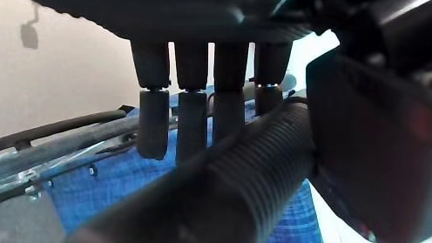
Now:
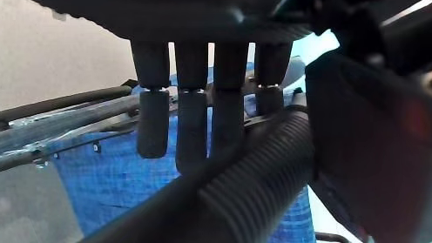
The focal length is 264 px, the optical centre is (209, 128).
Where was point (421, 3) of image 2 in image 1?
moved
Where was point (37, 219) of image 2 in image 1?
out of view
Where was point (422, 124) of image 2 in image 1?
on the gripper
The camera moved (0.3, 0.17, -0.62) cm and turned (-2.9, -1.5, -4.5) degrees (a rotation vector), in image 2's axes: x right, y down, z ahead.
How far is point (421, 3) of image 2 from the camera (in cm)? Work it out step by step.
Same point in image 1: it moved, so can't triangulate
Depth by eye ≈ 5.1 cm
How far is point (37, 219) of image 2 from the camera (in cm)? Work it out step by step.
Same point in image 1: out of view, so can't triangulate
Depth by eye ≈ 60.8 cm
